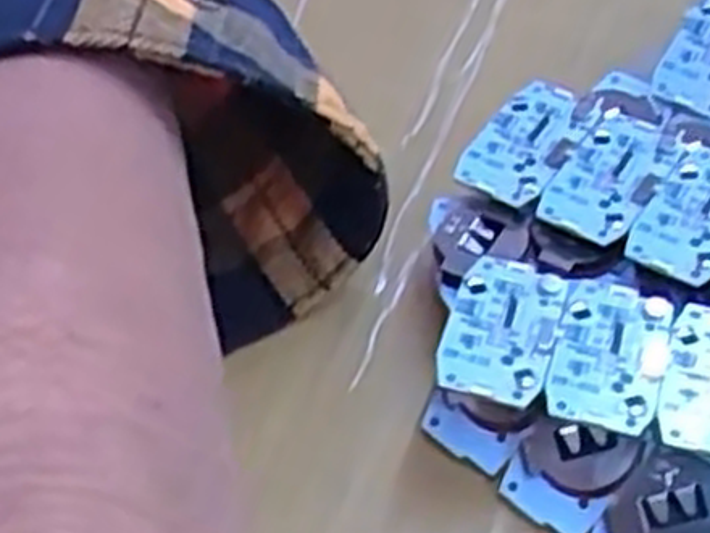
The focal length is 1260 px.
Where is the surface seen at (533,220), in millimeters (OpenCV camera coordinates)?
(33, -8, 231)

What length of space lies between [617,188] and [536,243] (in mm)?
18

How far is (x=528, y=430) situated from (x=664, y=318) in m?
0.03

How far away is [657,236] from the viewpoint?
0.22 metres

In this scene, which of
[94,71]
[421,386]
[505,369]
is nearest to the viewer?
[94,71]

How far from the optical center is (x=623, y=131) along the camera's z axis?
0.24 m

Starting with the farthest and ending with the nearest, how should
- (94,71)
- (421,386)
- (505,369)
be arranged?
(421,386) → (505,369) → (94,71)

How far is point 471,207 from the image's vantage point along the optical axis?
9.29 inches

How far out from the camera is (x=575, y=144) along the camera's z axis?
23.6 centimetres

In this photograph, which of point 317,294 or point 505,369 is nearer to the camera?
point 505,369

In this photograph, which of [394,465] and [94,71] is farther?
[394,465]

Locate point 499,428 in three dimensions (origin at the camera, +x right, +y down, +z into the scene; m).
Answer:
(0.025, 0.028, 0.213)

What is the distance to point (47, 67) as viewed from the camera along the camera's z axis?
0.570ft

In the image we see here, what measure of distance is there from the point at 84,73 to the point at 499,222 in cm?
8.8

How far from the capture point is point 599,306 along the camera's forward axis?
212mm

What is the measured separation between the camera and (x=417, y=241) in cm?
24.6

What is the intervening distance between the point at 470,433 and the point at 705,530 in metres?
0.04

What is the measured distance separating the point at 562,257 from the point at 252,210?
0.06m

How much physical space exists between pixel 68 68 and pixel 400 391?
8.6cm

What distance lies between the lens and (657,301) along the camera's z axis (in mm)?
212

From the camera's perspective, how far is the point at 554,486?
0.677 feet

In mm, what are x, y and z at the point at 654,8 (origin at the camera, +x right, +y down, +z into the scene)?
(80, -69, 336)
